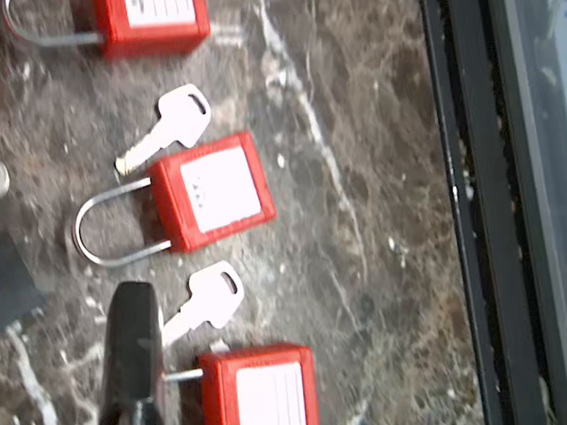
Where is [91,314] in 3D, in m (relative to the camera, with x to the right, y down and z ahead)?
(-0.080, 0.041, 0.195)

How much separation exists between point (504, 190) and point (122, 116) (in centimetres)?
22.0

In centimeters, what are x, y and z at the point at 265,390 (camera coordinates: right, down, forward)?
(-0.9, 6.9, 21.1)

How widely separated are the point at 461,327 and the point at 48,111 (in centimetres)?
23.5

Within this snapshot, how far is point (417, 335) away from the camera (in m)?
0.28

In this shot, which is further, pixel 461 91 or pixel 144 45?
pixel 461 91

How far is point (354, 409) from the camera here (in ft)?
0.85

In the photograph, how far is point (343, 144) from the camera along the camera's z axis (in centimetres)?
27.3

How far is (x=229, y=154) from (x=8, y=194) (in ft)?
0.31

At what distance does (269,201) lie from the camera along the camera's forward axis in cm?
22.2

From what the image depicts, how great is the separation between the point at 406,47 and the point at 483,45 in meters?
0.05

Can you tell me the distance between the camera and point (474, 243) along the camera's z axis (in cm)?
31.3

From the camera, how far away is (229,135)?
0.24 meters

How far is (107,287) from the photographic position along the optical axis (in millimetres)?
200

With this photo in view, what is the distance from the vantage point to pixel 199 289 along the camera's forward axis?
22.0 centimetres

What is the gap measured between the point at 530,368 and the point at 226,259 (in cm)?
18.6

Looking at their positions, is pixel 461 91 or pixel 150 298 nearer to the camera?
pixel 150 298

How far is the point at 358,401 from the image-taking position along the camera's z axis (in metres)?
0.26

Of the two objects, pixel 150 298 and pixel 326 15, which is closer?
pixel 150 298

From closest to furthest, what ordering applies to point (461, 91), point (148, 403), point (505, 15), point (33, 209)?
point (148, 403) < point (33, 209) < point (461, 91) < point (505, 15)

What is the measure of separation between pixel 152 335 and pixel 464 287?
0.24 m

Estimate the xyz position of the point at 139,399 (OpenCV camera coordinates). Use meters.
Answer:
(-0.025, 0.030, 0.082)

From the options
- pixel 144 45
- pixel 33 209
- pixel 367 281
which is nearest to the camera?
pixel 33 209
